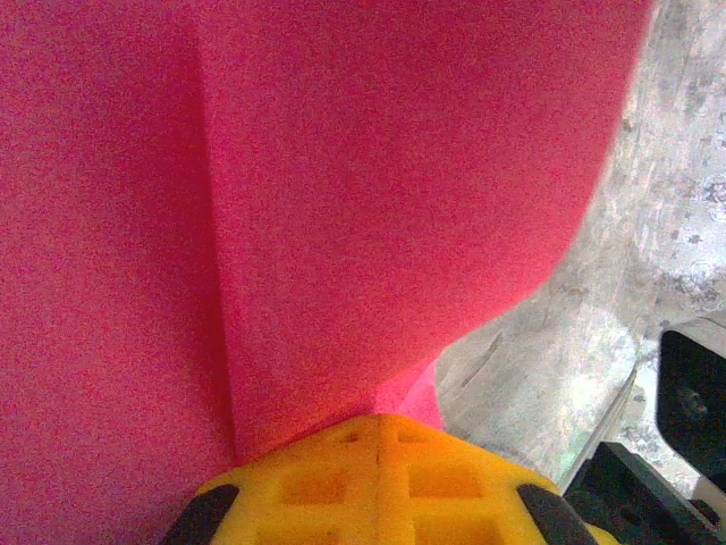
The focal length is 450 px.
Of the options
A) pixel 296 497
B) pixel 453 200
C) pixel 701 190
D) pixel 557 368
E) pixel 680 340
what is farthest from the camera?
pixel 701 190

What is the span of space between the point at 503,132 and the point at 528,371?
112 millimetres

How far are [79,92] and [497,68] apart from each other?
3.16 inches

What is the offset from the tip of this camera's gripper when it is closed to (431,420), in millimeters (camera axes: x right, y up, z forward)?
(15, -4, 24)

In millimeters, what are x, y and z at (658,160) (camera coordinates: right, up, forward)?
(174, 67, 264)

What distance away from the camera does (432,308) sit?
98 mm

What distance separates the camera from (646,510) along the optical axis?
13.9 cm

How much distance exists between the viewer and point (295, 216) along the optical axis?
62 mm

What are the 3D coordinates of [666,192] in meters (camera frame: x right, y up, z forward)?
(0.221, 0.060, 0.326)

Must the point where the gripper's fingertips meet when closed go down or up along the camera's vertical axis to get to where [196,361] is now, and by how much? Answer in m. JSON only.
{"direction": "up", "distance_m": 0.024}

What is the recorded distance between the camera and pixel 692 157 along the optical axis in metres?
0.381

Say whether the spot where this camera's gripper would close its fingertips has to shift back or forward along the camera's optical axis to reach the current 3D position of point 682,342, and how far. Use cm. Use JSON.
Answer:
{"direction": "forward", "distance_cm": 2.4}

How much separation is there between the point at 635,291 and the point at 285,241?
0.372m

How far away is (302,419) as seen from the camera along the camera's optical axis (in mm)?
77

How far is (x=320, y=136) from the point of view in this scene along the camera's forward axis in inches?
2.40

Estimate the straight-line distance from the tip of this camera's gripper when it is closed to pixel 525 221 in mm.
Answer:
75

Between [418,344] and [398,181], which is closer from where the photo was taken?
[398,181]

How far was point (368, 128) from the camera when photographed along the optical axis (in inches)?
2.66

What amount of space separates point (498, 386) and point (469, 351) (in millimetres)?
39

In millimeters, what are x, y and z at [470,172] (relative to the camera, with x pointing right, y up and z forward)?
(22, 21, 94)

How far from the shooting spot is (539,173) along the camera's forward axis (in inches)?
5.02

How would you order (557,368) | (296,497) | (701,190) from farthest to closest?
(701,190)
(557,368)
(296,497)

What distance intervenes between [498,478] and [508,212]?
7.1cm

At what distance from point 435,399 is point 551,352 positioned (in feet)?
0.356

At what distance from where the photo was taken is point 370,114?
6.7cm

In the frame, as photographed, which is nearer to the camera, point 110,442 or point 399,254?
point 110,442

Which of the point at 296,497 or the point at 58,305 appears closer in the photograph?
the point at 58,305
